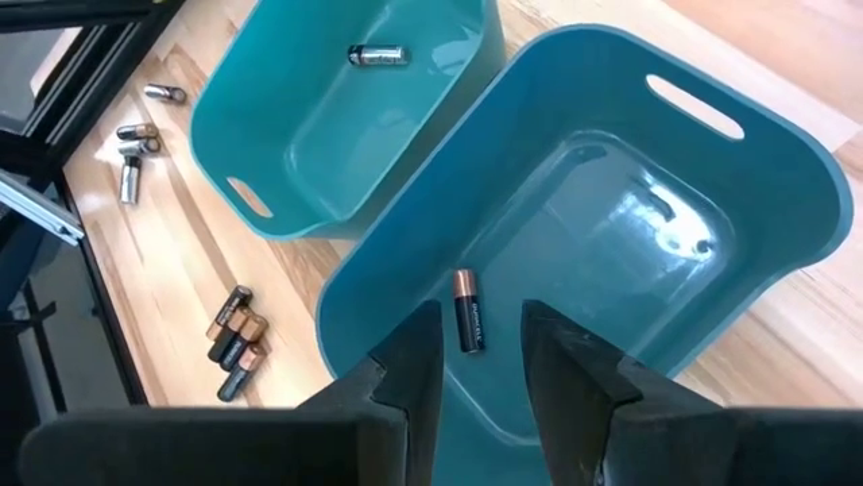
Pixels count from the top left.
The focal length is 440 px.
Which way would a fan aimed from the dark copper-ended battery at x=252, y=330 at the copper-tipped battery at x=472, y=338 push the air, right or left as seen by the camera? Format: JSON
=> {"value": "right"}
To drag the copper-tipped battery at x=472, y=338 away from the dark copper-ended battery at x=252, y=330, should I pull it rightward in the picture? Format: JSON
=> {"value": "yes"}
